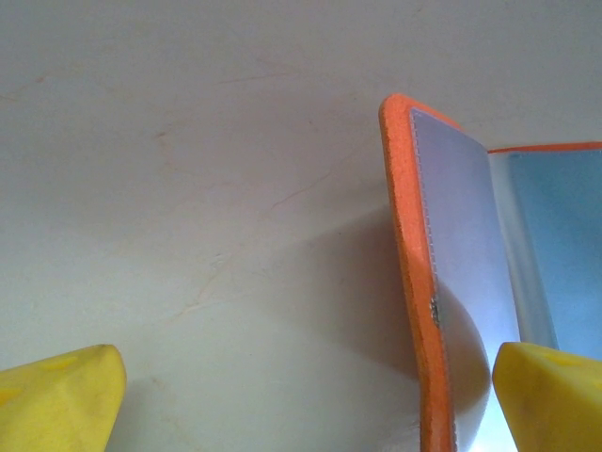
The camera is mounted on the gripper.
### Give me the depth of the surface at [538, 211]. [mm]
136

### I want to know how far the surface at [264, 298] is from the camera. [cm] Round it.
12

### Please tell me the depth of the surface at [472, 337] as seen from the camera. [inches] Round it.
4

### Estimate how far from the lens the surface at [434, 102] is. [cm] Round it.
15

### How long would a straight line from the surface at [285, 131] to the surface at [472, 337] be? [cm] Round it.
9

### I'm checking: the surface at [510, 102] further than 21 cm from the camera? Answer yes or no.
no

